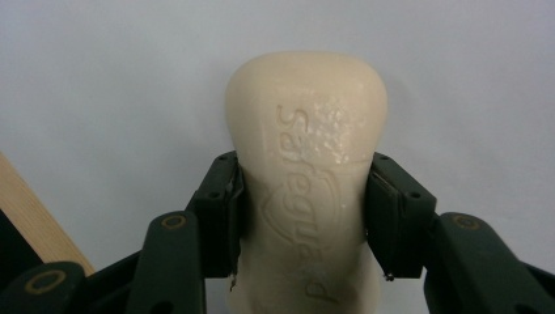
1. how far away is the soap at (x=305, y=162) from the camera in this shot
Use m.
0.068 meters.
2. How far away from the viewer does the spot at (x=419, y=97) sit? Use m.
The spot at (x=419, y=97) sits about 0.125 meters away.
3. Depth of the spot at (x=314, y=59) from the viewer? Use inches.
That's 3.0 inches.
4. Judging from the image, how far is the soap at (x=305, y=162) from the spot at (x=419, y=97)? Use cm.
They're about 8.4 centimeters apart.
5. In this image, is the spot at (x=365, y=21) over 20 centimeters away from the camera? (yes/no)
No
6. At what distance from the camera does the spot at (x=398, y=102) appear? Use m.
That's 0.125 meters.
